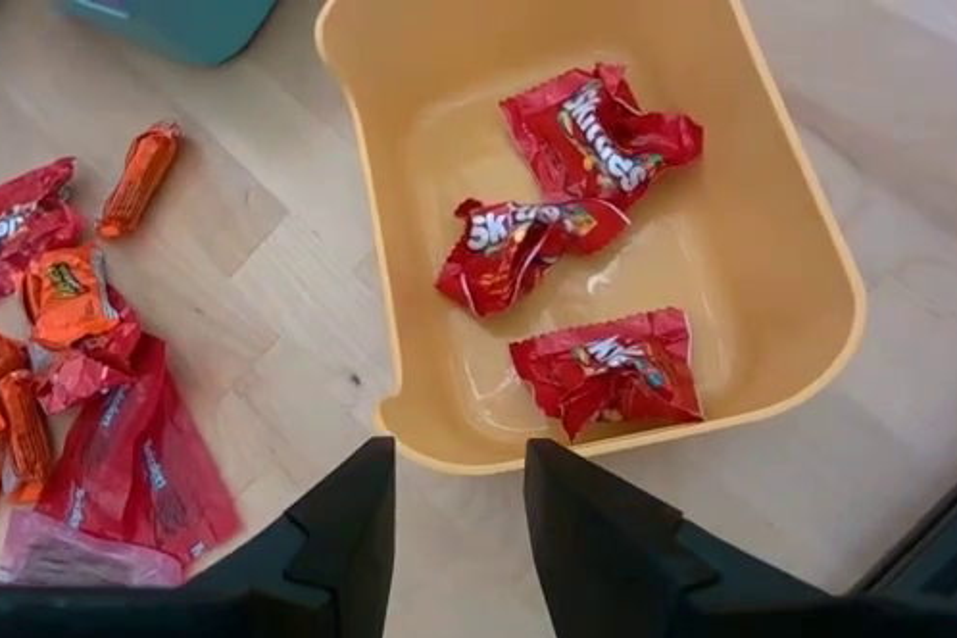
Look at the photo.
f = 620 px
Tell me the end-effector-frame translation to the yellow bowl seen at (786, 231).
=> Right 11 cm; up 2 cm; forward 10 cm.
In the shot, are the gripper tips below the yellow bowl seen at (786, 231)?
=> Yes.
